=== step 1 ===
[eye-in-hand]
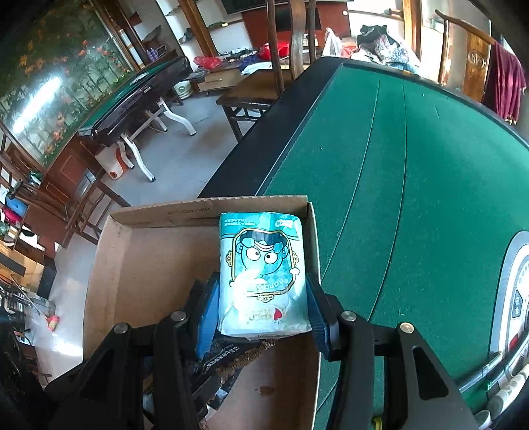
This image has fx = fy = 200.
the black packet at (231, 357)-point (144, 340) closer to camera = Point (144, 340)
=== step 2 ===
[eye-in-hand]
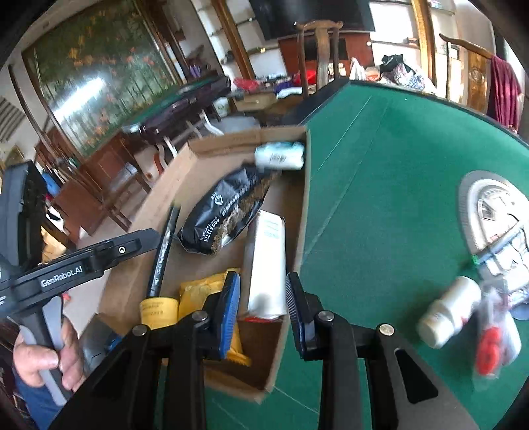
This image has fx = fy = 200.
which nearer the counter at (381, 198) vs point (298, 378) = Point (298, 378)
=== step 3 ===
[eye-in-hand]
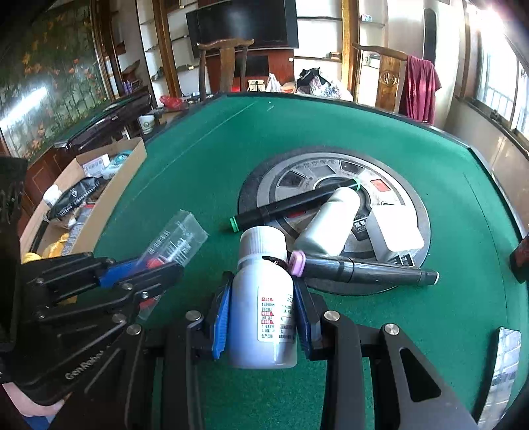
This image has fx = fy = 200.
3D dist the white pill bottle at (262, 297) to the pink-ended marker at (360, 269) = 7 cm
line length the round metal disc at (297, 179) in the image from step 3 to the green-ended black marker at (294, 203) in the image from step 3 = 6 cm
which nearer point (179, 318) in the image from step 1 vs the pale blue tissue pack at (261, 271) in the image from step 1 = Point (179, 318) in the image from step 1
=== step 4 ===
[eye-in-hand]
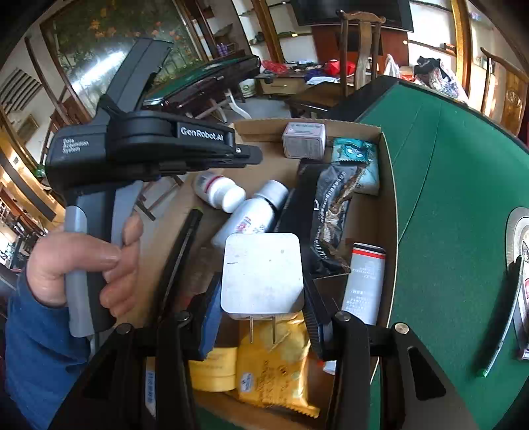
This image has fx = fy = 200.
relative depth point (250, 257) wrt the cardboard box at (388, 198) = -4 cm
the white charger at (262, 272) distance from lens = 11 cm
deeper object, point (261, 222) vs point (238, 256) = Point (261, 222)
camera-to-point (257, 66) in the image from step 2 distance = 210 cm
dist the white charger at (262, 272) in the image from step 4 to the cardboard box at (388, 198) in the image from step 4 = 13 cm
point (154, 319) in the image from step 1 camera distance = 15 cm
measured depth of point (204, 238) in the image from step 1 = 18 cm
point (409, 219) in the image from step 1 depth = 15 cm
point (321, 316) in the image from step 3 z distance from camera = 8 cm
